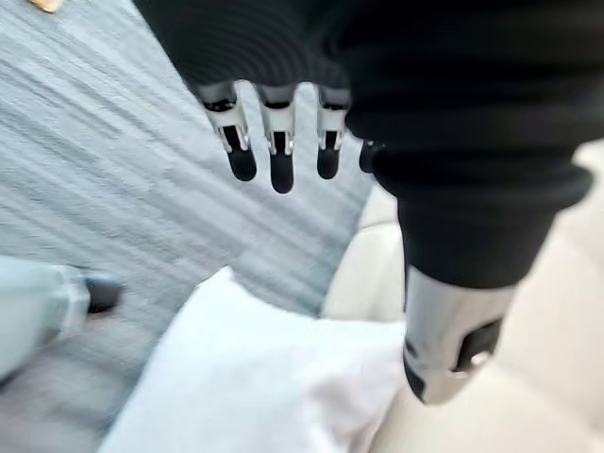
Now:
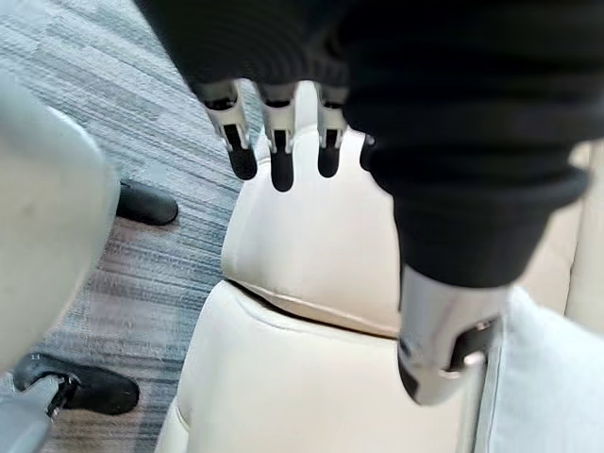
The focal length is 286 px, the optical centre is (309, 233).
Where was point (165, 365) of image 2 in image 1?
out of view
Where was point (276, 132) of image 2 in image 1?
on the gripper
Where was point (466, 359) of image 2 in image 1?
on the gripper
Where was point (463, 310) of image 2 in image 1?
on the gripper
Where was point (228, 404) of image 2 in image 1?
out of view
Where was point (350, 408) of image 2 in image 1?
out of view
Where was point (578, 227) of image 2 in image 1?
out of view
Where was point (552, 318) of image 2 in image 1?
out of view
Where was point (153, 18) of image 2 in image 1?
on the gripper
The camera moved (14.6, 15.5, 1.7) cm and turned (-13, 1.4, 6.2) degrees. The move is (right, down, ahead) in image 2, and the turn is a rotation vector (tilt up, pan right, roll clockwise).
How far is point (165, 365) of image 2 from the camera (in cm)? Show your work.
Same point in image 1: out of view, so can't triangulate
Depth by eye ≈ 56.4 cm
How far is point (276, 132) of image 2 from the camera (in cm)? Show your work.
Same point in image 1: it moves with the camera, so can't triangulate
Depth by eye ≈ 15.4 cm
